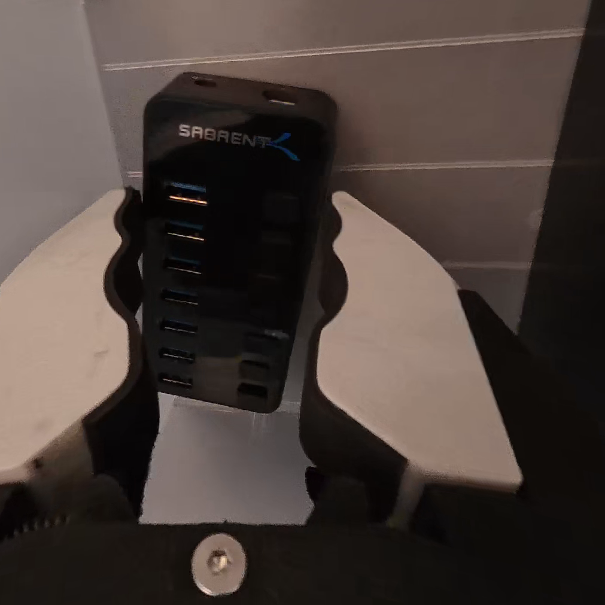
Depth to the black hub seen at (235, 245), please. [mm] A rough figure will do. I'd say 129 millimetres.
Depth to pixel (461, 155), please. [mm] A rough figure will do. I'd say 144 millimetres.
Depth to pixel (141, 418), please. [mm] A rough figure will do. I'd say 74 millimetres.
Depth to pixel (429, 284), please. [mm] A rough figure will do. I'd say 98 millimetres.
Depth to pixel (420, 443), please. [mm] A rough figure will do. I'd say 72 millimetres.
